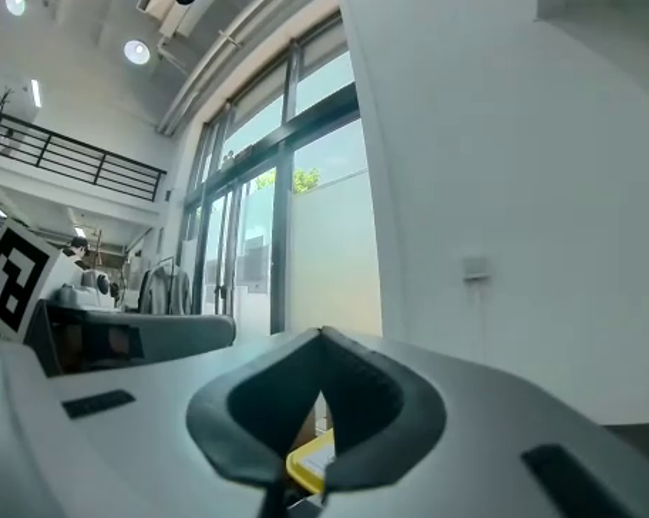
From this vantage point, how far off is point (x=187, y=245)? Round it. 3.0 meters
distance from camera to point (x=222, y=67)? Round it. 2.5 meters
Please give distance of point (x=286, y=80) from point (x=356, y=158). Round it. 1.6 meters
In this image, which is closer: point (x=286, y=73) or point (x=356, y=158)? Point (x=356, y=158)
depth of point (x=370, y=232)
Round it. 1.3 meters
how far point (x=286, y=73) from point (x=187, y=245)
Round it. 2.8 meters
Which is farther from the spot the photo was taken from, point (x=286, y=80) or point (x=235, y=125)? Point (x=235, y=125)
